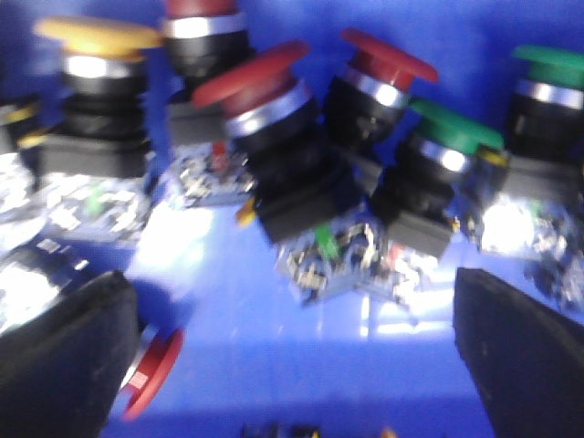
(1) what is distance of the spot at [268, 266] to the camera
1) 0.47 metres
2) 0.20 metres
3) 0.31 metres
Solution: 2
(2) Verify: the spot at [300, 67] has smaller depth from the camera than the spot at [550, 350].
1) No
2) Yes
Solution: 1
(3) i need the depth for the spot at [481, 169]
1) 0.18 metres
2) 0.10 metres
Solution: 1
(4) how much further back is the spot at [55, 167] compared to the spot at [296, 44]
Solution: 0.03 metres
